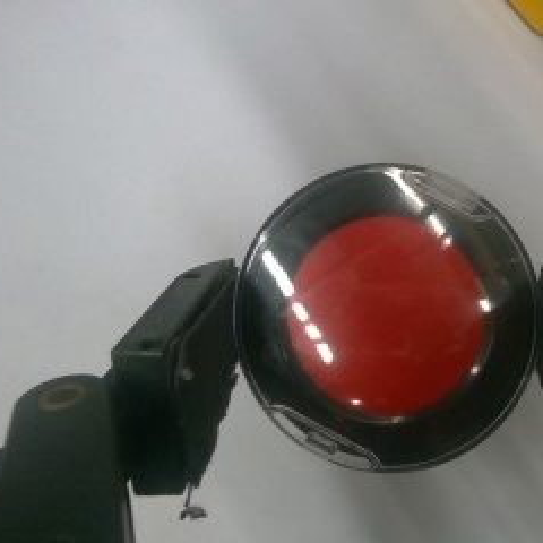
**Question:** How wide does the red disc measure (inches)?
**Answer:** 1.3 inches

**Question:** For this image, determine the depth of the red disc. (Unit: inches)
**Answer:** 3.3 inches

